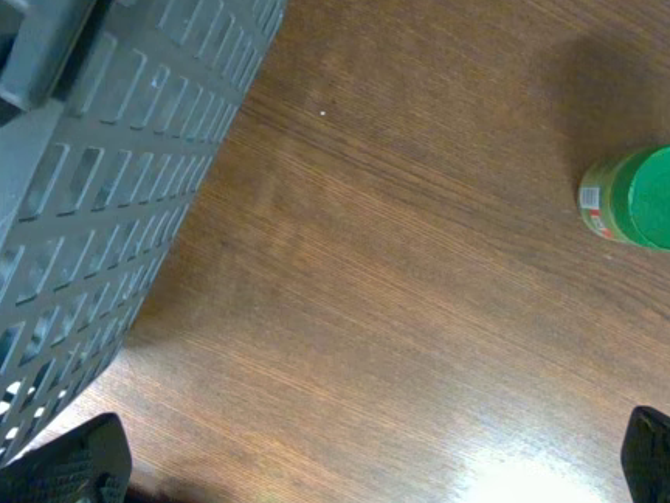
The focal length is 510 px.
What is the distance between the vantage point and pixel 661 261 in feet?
1.209

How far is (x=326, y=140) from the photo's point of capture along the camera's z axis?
15.33 inches

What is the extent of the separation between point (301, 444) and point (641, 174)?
1.059ft

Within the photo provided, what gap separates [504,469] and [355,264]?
209 millimetres

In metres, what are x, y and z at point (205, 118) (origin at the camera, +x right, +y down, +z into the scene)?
(-0.075, -0.078, 0.306)

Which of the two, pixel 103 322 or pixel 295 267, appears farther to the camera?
pixel 295 267

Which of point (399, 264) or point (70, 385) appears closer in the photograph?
point (70, 385)

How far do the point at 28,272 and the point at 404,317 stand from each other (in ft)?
0.874

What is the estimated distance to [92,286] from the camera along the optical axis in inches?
10.66

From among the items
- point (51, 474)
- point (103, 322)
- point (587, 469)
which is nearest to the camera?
point (51, 474)

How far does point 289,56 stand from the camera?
0.387m

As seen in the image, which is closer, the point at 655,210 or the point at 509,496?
the point at 655,210

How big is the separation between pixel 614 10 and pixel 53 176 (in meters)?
0.383

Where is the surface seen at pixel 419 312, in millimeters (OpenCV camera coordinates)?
(67, 49, 394)

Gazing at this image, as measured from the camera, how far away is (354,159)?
38.8 centimetres

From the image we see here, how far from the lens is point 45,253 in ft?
0.652

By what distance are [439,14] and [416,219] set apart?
15.3 centimetres

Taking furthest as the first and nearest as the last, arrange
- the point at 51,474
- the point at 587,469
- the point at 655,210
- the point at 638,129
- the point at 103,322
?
the point at 587,469 > the point at 638,129 > the point at 103,322 > the point at 655,210 > the point at 51,474

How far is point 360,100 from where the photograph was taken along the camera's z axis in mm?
384

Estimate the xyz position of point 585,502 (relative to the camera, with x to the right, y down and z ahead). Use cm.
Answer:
(20.8, 20.8, 39.5)

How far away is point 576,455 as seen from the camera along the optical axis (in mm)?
392

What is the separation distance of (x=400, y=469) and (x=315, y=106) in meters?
0.300

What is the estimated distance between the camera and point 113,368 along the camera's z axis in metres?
0.427
